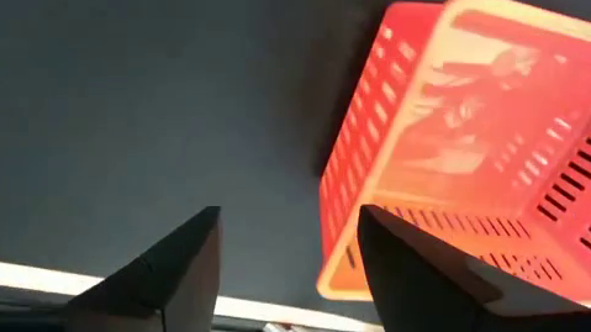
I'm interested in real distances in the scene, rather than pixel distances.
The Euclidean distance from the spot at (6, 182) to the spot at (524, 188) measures twenty-five centimetres.
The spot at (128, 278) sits seven centimetres from the camera.
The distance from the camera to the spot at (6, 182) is seventeen centimetres.
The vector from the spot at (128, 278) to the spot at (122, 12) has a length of eleven centimetres.
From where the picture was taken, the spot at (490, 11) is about ten centimetres away.
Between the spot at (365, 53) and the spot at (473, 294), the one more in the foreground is the spot at (473, 294).
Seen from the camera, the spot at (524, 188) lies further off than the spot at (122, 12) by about eight centimetres.
